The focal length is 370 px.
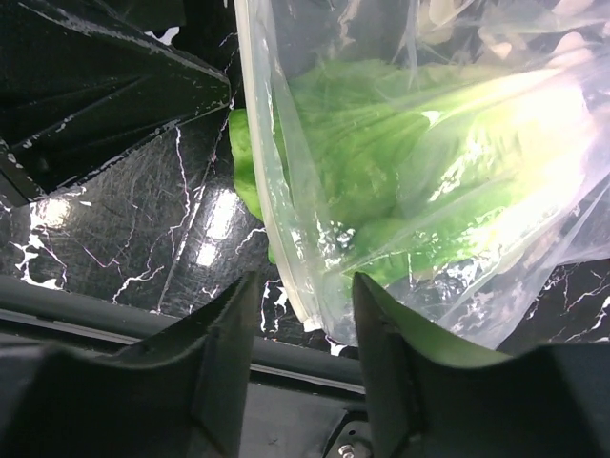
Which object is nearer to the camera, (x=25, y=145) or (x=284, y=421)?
(x=25, y=145)

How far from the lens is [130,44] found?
113 mm

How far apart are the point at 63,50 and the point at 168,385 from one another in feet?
0.329

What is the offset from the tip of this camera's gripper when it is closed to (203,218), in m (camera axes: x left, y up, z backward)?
(0.065, 0.029, -0.087)

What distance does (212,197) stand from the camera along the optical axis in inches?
9.13

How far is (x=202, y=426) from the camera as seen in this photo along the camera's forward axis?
2.94 inches

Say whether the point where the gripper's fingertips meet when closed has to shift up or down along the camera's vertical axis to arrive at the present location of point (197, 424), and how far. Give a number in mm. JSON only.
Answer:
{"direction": "down", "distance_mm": 18}

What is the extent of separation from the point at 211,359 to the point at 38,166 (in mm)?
88

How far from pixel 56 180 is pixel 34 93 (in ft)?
0.091

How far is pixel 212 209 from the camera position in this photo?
23.5cm

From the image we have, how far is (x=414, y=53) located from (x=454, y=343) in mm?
193

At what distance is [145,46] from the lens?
0.116 m

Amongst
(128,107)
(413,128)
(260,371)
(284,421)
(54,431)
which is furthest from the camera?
(284,421)

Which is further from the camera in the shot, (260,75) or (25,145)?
(260,75)

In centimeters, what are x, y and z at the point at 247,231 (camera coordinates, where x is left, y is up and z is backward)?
(4.0, 0.1, -24.5)

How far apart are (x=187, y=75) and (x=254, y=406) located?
26.2cm

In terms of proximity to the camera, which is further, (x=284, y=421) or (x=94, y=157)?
(x=284, y=421)

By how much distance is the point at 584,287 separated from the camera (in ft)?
1.052

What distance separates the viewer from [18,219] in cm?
21.7

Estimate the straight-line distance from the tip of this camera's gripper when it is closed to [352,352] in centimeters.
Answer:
17.6

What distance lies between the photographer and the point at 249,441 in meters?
0.316

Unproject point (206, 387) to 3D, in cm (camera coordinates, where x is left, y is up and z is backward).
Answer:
(2.1, -3.2, -7.8)

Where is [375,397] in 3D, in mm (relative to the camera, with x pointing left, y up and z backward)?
(-19, -48, -108)

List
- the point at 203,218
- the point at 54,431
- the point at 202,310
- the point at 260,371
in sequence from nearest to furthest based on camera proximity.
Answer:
1. the point at 54,431
2. the point at 202,310
3. the point at 203,218
4. the point at 260,371

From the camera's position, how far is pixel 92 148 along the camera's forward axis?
5.12 inches

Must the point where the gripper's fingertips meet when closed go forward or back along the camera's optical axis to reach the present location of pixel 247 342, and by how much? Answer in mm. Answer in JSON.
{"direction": "back", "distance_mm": 23}

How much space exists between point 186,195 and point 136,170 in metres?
0.031
